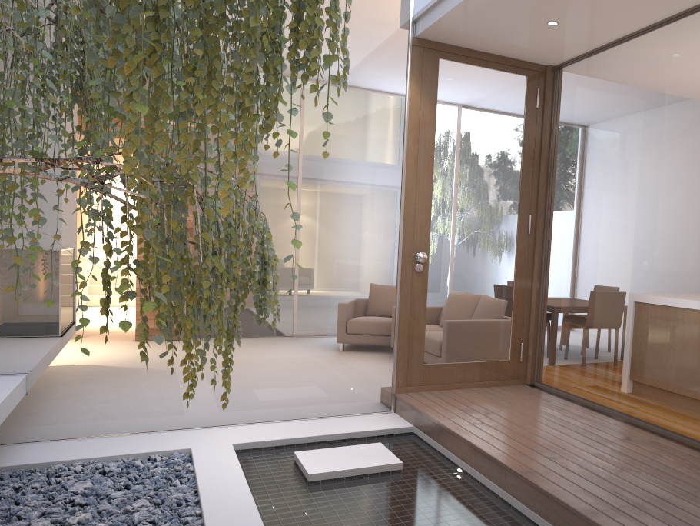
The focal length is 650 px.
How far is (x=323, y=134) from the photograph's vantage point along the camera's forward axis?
1.57m

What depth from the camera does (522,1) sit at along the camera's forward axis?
145 inches

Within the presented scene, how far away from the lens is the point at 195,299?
2222mm

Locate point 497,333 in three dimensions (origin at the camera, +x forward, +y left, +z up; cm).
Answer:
(481, -111, -53)

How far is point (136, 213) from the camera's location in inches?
165

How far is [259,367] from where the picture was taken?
14.4 feet

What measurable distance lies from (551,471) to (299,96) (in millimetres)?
2826

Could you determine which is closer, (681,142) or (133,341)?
(681,142)

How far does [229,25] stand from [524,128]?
11.4 ft

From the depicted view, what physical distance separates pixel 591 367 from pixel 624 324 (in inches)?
18.2

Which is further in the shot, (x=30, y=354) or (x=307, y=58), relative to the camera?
(x=30, y=354)

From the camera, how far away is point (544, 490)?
8.70 ft

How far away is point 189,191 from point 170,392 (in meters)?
2.66

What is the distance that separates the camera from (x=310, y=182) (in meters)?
4.42

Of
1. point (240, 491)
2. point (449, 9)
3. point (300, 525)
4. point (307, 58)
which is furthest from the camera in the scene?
point (449, 9)

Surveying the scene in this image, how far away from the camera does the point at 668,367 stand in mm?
3419

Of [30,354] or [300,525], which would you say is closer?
[300,525]

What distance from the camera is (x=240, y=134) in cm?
152

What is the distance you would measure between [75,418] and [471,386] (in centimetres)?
247

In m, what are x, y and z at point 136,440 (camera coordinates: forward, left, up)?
(4.10, 1.17, -1.03)

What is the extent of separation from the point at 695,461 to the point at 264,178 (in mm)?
3074

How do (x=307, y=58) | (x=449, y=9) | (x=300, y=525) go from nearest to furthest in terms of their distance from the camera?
1. (x=307, y=58)
2. (x=300, y=525)
3. (x=449, y=9)

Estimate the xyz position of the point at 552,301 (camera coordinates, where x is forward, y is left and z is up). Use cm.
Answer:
(469, -150, -28)
